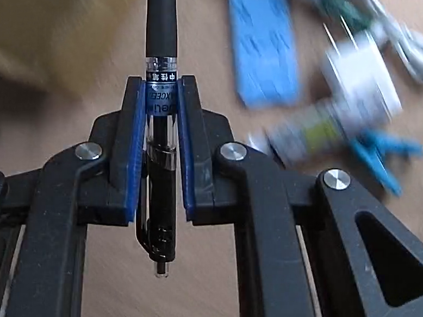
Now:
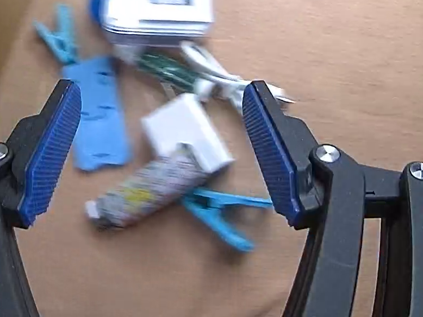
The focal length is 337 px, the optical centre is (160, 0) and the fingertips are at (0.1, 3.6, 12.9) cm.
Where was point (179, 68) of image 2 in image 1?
[356, 11]
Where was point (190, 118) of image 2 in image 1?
[372, 60]
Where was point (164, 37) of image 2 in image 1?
out of view
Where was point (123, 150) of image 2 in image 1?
[294, 82]
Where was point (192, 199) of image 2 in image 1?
[358, 140]
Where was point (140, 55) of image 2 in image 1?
out of view
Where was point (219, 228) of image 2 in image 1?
[376, 170]
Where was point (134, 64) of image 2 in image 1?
[317, 0]
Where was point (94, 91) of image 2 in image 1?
[268, 20]
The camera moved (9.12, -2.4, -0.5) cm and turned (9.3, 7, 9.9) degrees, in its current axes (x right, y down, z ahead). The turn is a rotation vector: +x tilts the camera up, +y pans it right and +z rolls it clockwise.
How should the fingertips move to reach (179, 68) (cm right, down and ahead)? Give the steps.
Same point in image 1: (356, 11)
Lens distortion: too large to triangulate
Depth by eye: about 20.4 cm
Right of the camera = (x - centre x) * depth / focal length = (179 - 160) * 20.4 / 337 = 1.2 cm
Down from the camera = (y - centre y) * depth / focal length = (68 - 0) * 20.4 / 337 = 4.1 cm
From the fingertips = (right, down, depth) - fingertips = (1.2, 4.1, 20.4) - (0.1, 3.6, 12.9) = (1.1, 0.5, 7.5) cm
Between the fingers? no
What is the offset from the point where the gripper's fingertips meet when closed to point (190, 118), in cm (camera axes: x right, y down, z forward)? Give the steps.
Same point in image 1: (372, 60)
Lens distortion: too large to triangulate
Depth by eye: about 17.7 cm
Right of the camera: about 1.6 cm
Down from the camera: about 6.5 cm
From the fingertips = (right, down, depth) - fingertips = (1.6, 6.5, 17.7) - (0.1, 3.6, 12.9) = (1.5, 2.9, 4.8) cm
Between the fingers? no
